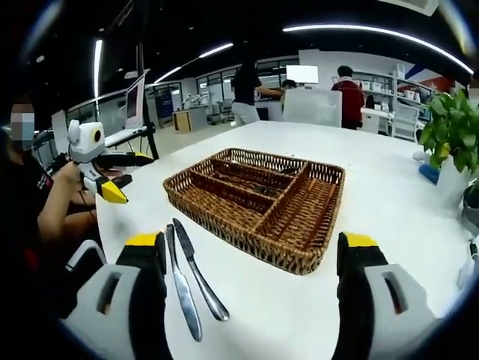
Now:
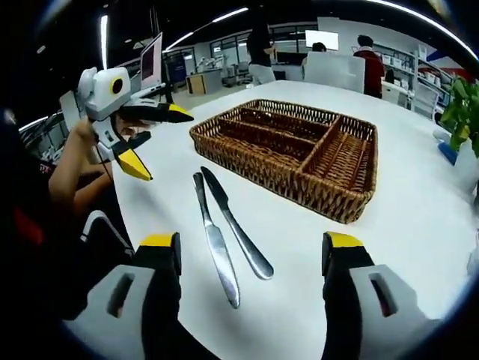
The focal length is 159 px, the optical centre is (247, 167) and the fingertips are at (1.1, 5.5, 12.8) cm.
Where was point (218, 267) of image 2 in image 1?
[184, 308]
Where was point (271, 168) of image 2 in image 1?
[229, 227]
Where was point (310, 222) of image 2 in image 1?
[265, 274]
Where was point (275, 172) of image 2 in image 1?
[233, 231]
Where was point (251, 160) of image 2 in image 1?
[212, 218]
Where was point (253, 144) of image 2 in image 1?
[221, 197]
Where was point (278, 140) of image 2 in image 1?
[242, 196]
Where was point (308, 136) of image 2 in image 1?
[273, 188]
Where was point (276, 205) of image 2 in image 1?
[235, 258]
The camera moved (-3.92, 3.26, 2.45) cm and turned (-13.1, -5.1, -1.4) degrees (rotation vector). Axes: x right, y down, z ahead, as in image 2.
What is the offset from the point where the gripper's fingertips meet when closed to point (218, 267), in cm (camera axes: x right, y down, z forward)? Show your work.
Same point in image 1: (184, 308)
Lens distortion: too large to triangulate
Estimated depth ≈ 14.7 cm
Right of the camera ≈ -3.2 cm
Down from the camera ≈ 10.9 cm
From the fingertips = (right, down, depth) - fingertips = (-3.2, 10.9, 14.7) - (1.1, 5.5, 12.8) = (-4.3, 5.4, 1.9) cm
Would closing now pinch that exact spot? no
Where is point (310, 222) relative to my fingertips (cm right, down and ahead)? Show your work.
Same point in image 1: (265, 274)
Lens distortion: too large to triangulate
Estimated depth ≈ 18.0 cm
Right of the camera ≈ 7.8 cm
Down from the camera ≈ 6.8 cm
From the fingertips = (right, down, depth) - fingertips = (7.8, 6.8, 18.0) - (1.1, 5.5, 12.8) = (6.7, 1.3, 5.2) cm
Would closing now pinch that exact spot? no
